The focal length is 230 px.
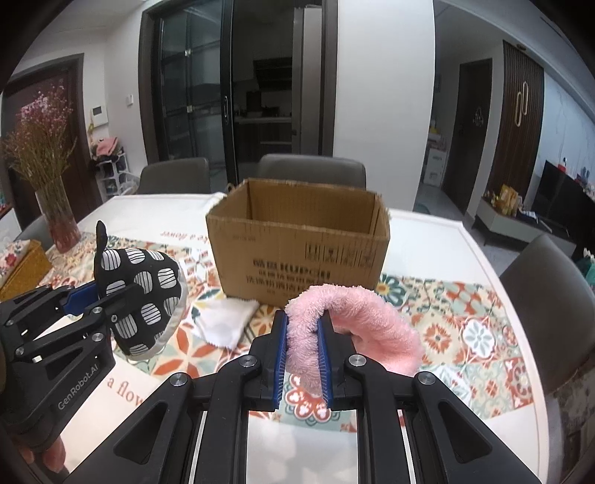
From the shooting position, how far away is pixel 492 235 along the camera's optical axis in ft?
5.745

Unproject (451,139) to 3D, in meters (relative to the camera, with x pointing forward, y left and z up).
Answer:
(2.573, -2.251, 1.758)

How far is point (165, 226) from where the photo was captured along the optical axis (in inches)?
22.05

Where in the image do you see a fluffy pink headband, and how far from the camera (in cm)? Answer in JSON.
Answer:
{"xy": [356, 320], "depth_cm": 12.2}

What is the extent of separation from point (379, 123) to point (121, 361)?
1523mm

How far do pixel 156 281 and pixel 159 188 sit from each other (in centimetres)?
83.8

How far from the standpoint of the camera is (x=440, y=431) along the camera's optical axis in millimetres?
41

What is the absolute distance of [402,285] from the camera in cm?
39.7

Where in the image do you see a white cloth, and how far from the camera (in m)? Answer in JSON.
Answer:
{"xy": [223, 322], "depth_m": 0.324}

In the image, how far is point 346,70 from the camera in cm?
99.1

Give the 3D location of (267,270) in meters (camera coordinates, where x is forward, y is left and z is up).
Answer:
(0.305, 0.045, -0.019)

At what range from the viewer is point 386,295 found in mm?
380

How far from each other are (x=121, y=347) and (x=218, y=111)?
174.6cm

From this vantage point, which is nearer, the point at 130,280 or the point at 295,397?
the point at 130,280

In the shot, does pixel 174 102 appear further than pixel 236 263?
Yes

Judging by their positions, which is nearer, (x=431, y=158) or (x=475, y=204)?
(x=475, y=204)

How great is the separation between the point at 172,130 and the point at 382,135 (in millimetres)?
1635

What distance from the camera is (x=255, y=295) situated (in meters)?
0.348

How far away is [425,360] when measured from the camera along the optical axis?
0.898ft
